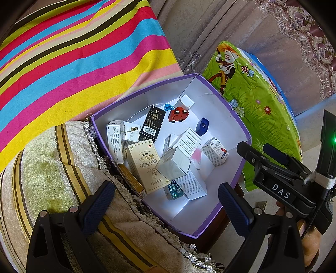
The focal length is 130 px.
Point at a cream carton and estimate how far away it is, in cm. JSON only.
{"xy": [146, 166], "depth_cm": 22.8}
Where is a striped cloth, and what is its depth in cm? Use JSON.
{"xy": [73, 52], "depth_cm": 19.0}
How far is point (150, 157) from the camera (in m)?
0.24
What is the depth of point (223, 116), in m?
0.34
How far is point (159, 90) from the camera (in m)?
0.26
